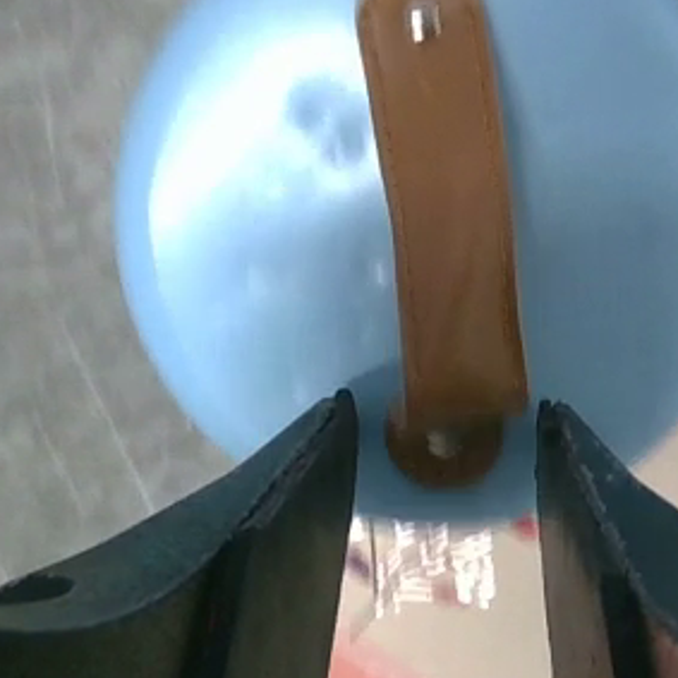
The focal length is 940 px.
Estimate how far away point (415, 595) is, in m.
0.329
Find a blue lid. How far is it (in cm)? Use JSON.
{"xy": [252, 212], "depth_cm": 14.8}
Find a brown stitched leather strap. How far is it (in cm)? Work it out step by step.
Location: (422, 25)
Opposite edges: (391, 225), (511, 216)
Span in the image = sqrt((511 - 391)**2 + (225 - 216)**2) = 120 px
Physical span ~ 1.8 cm
Distance = focal length * physical span / span in the image = 940 * 1.8 / 120 = 14.1 cm
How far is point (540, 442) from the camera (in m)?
0.138
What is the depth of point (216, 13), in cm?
14.5
